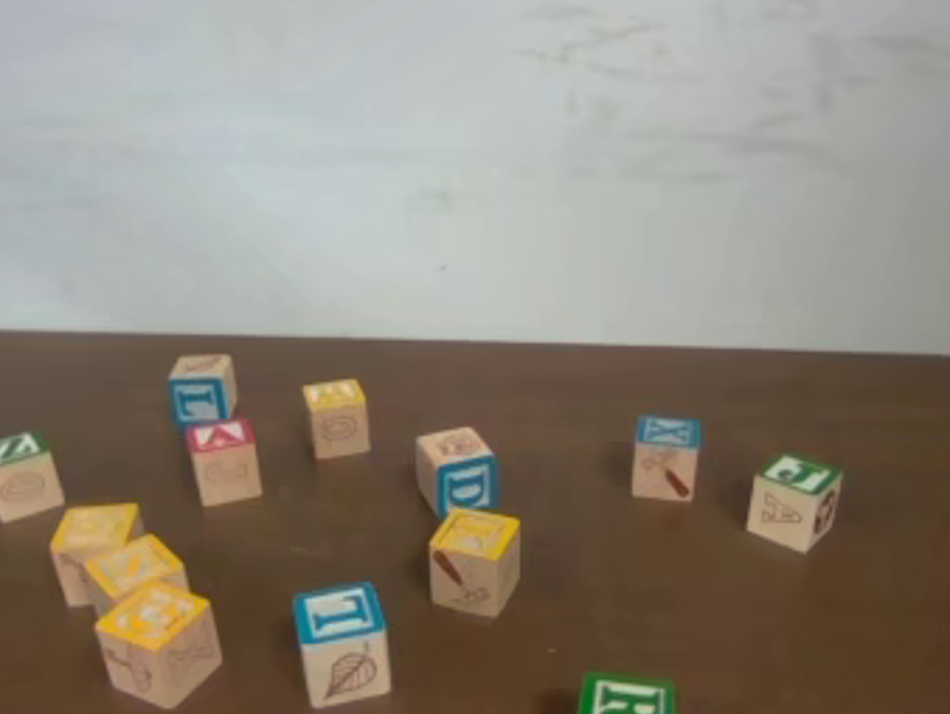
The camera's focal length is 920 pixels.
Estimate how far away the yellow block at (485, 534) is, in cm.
38.7
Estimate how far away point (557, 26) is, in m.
0.544
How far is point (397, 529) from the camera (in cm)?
44.1
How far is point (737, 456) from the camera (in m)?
0.502
